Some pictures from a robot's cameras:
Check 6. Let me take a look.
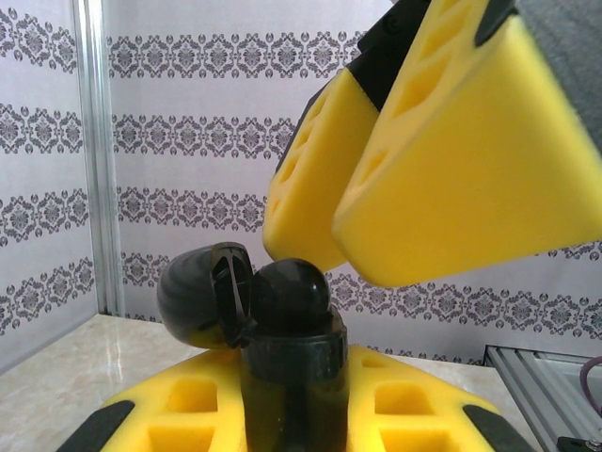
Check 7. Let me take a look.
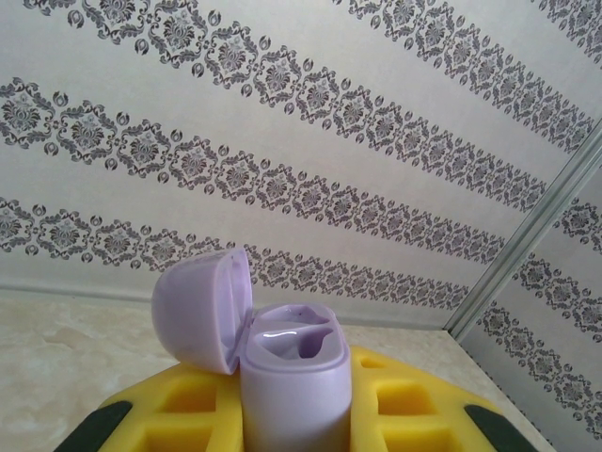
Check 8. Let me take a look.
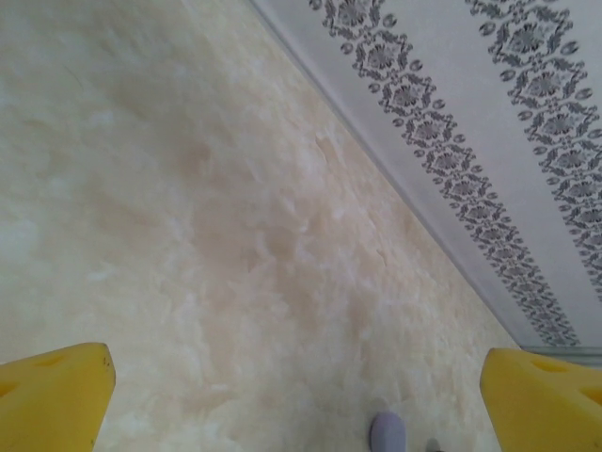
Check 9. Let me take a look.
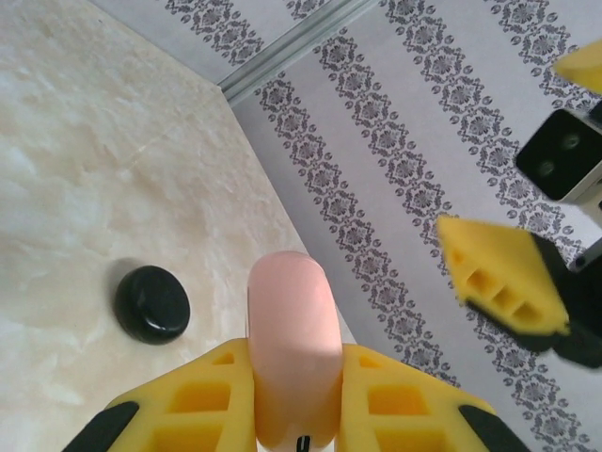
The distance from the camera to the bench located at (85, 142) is 10.2 inches.
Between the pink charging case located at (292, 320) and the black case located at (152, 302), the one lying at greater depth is the black case.
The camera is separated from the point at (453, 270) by 6.5 inches.
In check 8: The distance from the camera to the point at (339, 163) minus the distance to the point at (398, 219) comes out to -3.1 inches.
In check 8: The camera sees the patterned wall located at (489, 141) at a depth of 18.6 inches.
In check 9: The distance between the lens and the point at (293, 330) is 2.9 inches.
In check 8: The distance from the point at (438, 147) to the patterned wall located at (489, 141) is 2.4 inches.
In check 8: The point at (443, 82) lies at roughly 16.8 inches from the camera.
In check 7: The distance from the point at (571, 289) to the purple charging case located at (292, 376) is 33.0 inches.
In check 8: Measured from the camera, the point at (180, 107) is 11.7 inches away.
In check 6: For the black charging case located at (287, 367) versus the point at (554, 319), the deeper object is the point at (554, 319).
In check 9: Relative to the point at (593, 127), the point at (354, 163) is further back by 18.3 inches.
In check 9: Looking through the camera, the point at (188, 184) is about 14.4 inches away.
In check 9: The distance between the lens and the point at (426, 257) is 24.7 inches.
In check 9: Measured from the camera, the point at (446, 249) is 6.4 inches away.
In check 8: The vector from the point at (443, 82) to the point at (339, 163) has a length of 5.9 inches.
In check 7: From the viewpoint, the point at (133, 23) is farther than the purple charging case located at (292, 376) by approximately 12.0 inches.
